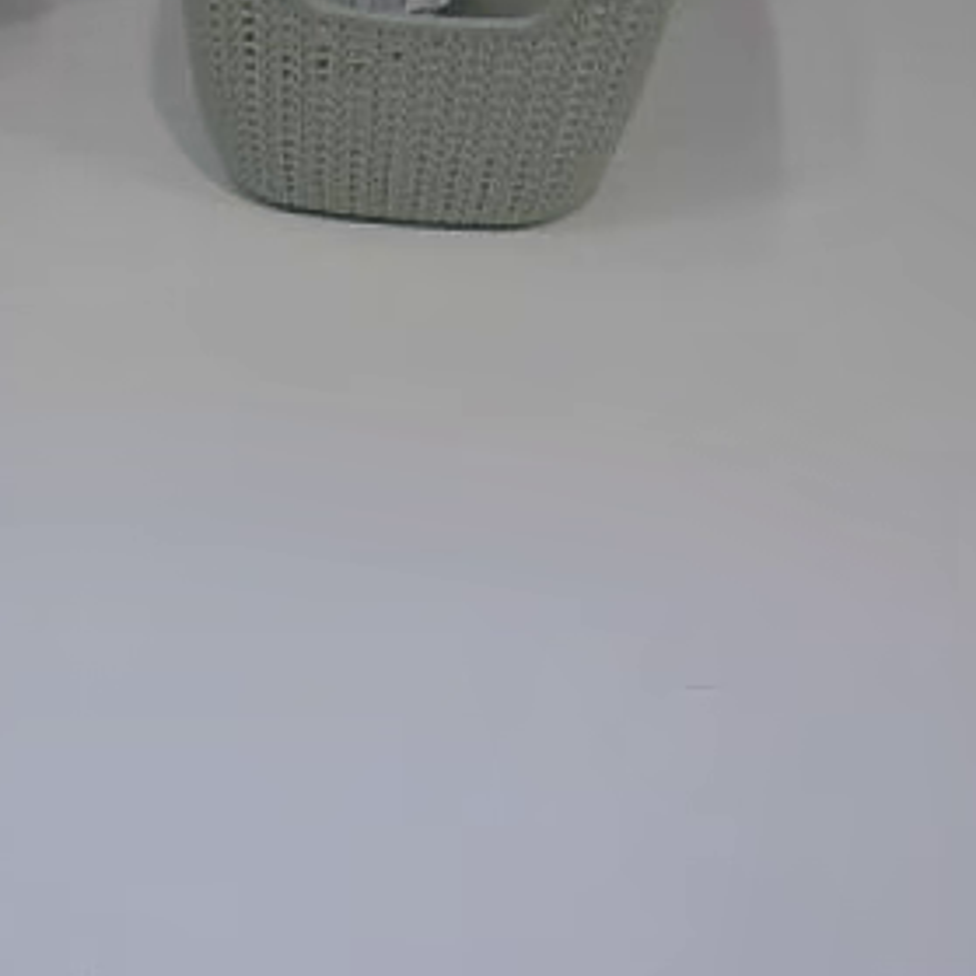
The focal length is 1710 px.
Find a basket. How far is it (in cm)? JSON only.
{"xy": [428, 89], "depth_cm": 49.6}
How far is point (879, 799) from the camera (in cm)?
40.6
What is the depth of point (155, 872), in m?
0.39
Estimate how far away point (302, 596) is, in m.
0.45
